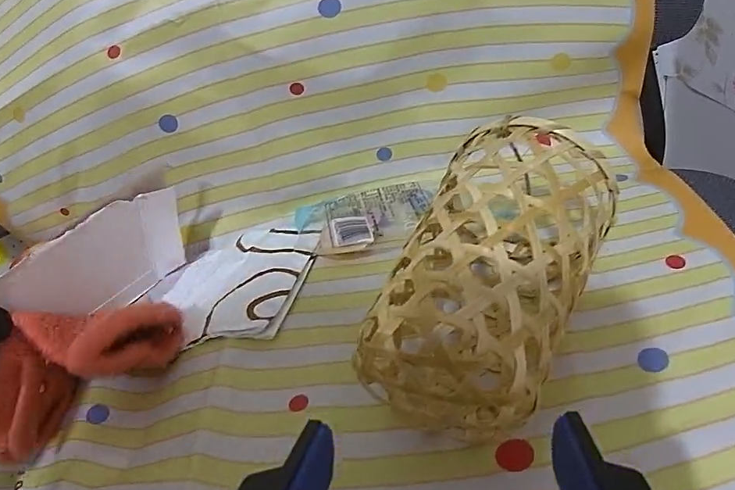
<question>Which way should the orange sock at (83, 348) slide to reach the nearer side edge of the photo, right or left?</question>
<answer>left</answer>
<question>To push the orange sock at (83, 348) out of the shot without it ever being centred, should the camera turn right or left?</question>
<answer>right</answer>
